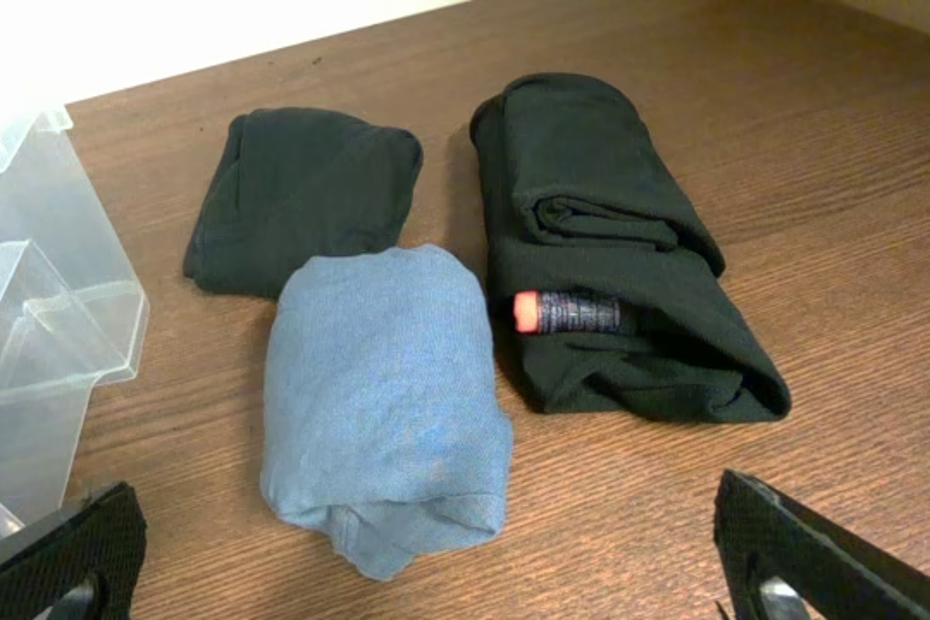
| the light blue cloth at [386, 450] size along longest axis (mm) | 128 |
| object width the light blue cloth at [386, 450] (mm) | 90 |
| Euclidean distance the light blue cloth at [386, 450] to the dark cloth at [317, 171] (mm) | 174 |
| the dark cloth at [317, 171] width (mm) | 109 |
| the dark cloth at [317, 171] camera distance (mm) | 301 |
